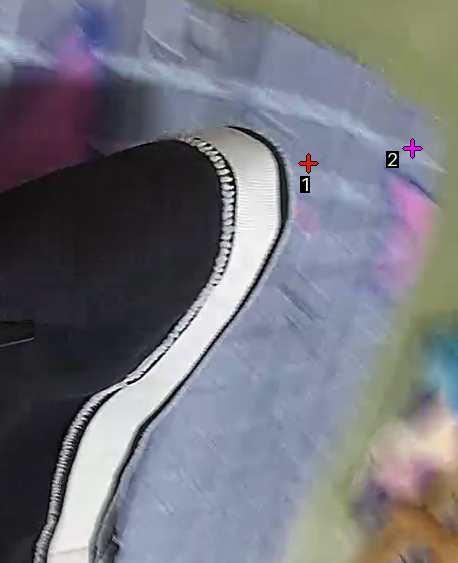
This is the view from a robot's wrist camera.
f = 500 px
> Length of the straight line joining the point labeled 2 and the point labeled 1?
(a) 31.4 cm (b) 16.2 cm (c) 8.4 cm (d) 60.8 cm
(b) 16.2 cm
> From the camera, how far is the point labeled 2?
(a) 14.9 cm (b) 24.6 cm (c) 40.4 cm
(c) 40.4 cm
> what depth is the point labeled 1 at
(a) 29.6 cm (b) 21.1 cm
(a) 29.6 cm
